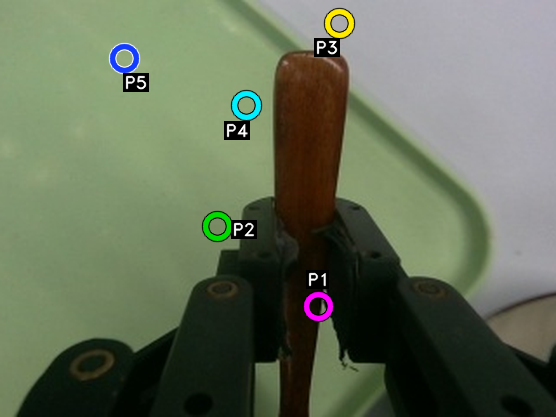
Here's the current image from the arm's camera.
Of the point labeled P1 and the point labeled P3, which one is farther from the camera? The point labeled P3, it's more distant.
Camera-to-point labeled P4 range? Its depth is about 19.8 centimeters.
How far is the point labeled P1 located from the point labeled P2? It comes to 10.2 centimeters.
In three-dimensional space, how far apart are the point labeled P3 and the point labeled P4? Approximately 6.6 centimeters.
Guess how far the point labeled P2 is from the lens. It's about 19.6 centimeters away.
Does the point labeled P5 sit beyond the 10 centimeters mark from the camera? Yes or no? yes
